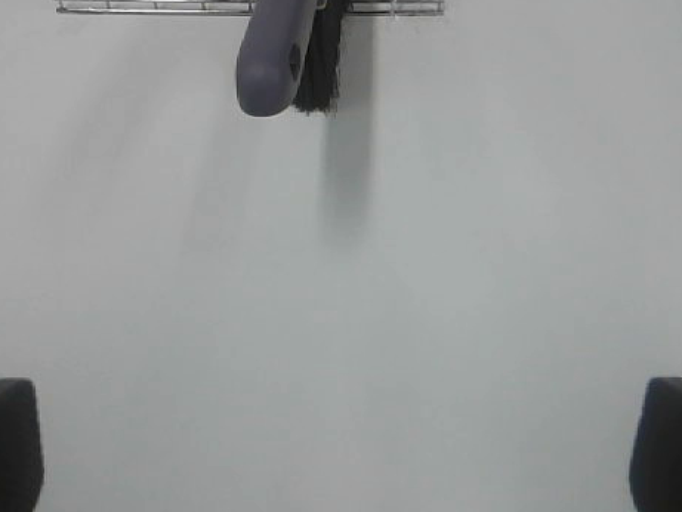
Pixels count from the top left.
How much distance separates the camera from the point at (114, 397)? Reply in plain English.
Estimated at 37.1 centimetres.
Let me know the depth of the brush. Reply in plain English.
I'd estimate 36.1 centimetres.
